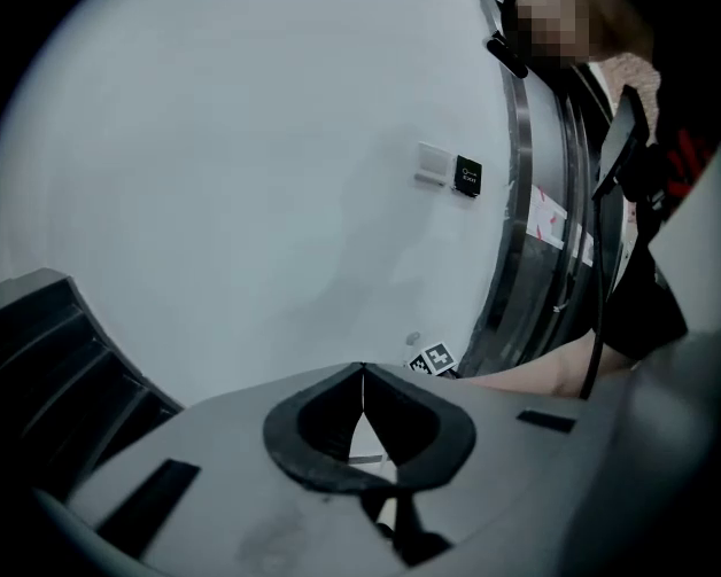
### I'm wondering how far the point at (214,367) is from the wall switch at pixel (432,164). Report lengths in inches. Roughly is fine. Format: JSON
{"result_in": 33}

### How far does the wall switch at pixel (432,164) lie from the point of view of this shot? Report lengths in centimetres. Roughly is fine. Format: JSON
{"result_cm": 35}

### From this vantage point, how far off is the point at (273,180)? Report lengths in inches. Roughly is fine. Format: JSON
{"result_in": 12}

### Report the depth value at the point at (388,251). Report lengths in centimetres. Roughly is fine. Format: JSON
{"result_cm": 40}

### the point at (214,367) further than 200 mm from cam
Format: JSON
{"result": true}

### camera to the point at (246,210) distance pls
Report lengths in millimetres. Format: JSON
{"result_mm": 325}

